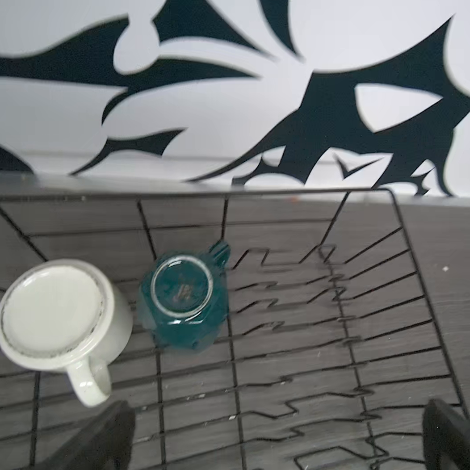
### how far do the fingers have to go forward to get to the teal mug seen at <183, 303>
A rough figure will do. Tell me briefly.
Roughly 12 cm ahead of the tips.

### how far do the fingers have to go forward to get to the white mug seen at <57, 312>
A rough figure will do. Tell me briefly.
Roughly 12 cm ahead of the tips.

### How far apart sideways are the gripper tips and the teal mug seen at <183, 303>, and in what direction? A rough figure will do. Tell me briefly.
Roughly 7 cm to the left for the teal mug seen at <183, 303>.

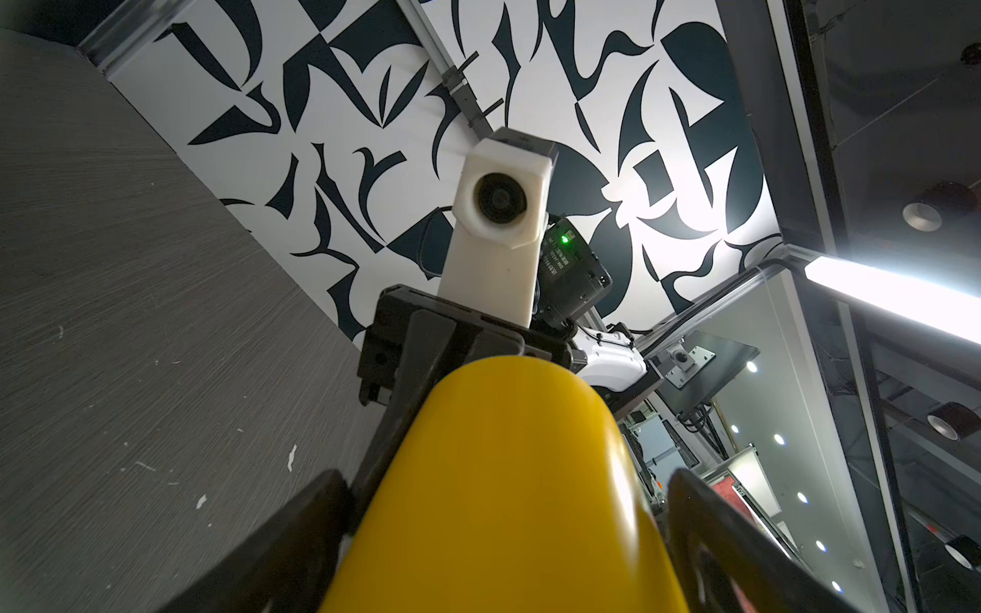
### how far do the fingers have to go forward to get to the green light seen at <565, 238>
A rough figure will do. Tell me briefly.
Roughly 16 cm ahead of the tips.

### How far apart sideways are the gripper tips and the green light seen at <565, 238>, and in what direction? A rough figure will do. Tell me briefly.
Roughly 4 cm to the right for the green light seen at <565, 238>.

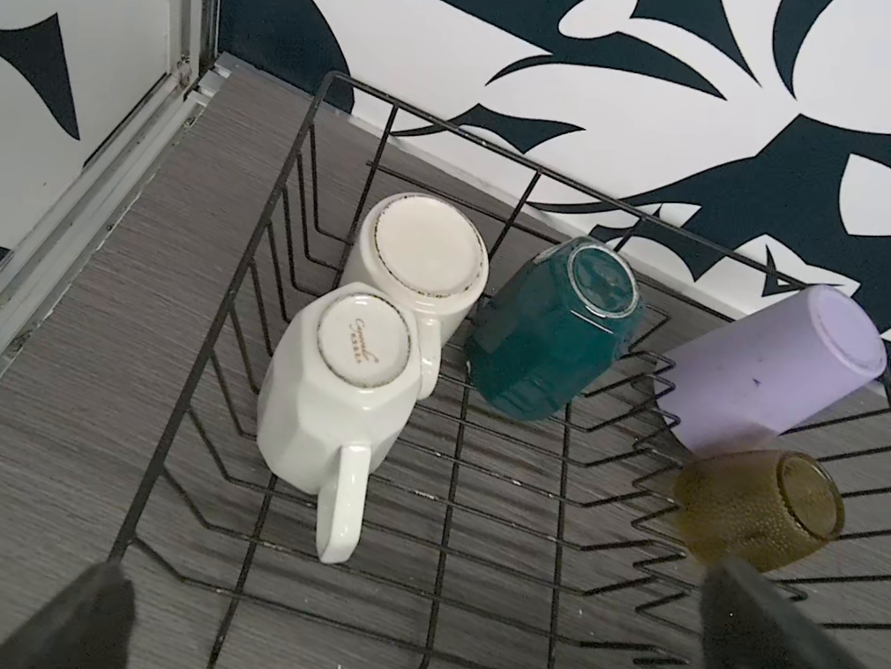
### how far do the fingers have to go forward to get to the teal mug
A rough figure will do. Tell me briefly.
Roughly 23 cm ahead of the tips.

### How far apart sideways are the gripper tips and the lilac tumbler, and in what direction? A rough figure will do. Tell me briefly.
Roughly 24 cm to the right for the lilac tumbler.

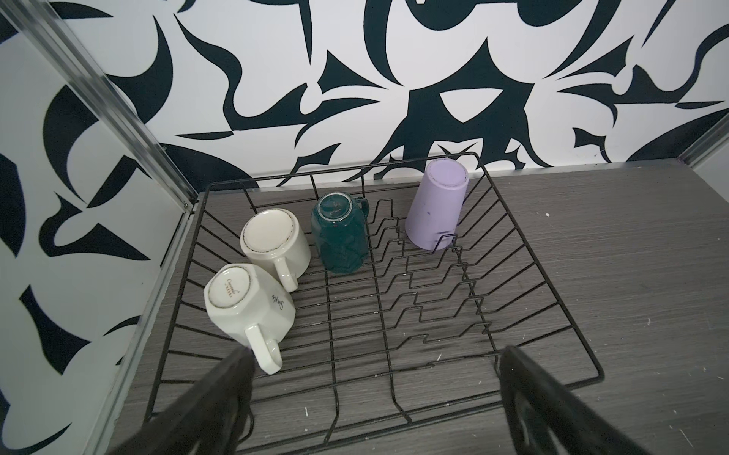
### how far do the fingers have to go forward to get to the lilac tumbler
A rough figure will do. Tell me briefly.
Roughly 28 cm ahead of the tips.

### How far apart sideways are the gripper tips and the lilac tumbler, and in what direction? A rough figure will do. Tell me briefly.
Roughly 9 cm to the right for the lilac tumbler.

